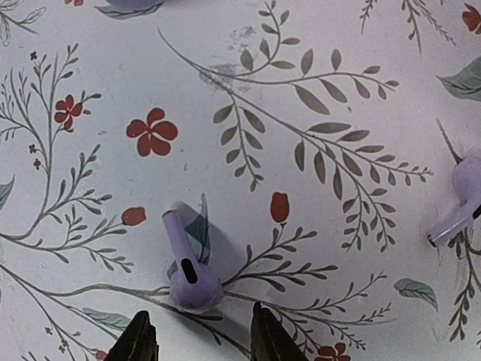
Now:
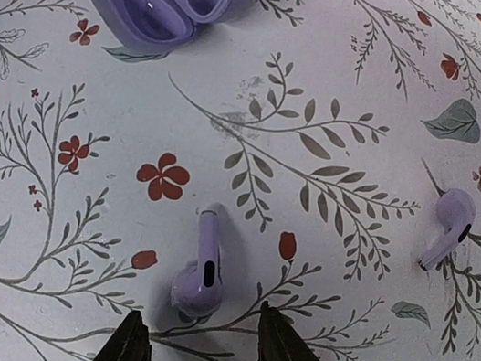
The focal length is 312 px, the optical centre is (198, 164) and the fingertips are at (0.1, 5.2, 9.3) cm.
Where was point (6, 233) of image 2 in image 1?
[11, 192]
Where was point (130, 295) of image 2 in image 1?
[121, 252]
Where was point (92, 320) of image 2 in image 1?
[87, 275]
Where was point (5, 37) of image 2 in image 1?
[6, 5]
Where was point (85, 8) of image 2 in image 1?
out of view
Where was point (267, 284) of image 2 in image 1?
[258, 247]
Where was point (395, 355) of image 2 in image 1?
[396, 337]
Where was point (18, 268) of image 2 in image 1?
[21, 225]
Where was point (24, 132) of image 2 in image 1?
[24, 95]
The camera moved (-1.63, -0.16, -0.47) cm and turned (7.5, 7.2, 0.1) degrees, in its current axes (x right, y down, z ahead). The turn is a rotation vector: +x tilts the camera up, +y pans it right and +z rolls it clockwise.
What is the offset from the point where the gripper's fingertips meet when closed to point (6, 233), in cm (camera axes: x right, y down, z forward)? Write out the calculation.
Match in image 1: (11, 192)
Lens distortion: significant, but it mostly cancels in the depth
With the camera's turn undone = (11, 192) rotated by (-7.5, -7.2, -0.1) degrees = (-52, 239)
Shift in x = -52 − 6 = -58 px
Pixels from centre = -52 − 198 = -250 px
Depth = (focal length × move right − pixels from centre × move ahead) / shift = (312 × (-1.63) − (-250) × (-0.47)) / (-58) = (-508.56 − 117.5) / (-58) = -626.06 / (-58) = 10.8 cm
Right of the camera ≈ -7.8 cm
Down from the camera ≈ 2.8 cm
Offset = (right, down, depth) − fingertips = (-7.8, 2.8, 10.8) − (0.1, 5.2, 9.3) = (-7.9, -2.4, 1.5) cm
Between the fingers? no
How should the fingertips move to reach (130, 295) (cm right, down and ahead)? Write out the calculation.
Match in image 1: (121, 252)
Lens distortion: significant, but it mostly cancels in the depth
With the camera's turn undone = (121, 252) rotated by (-7.5, -7.2, -0.1) degrees = (73, 303)
Shift in x = 73 − 130 = -57 px
Pixels from centre = 73 − 198 = -125 px
Depth = (focal length × move right − pixels from centre × move ahead) / shift = (312 × (-1.63) − (-125) × (-0.47)) / (-57) = (-508.56 − 58.75) / (-57) = -567.31 / (-57) = 10.0 cm
Right of the camera ≈ -2.4 cm
Down from the camera ≈ 4.5 cm
Offset = (right, down, depth) − fingertips = (-2.4, 4.5, 10.0) − (0.1, 5.2, 9.3) = (-2.5, -0.7, 0.7) cm
Between the fingers? maybe
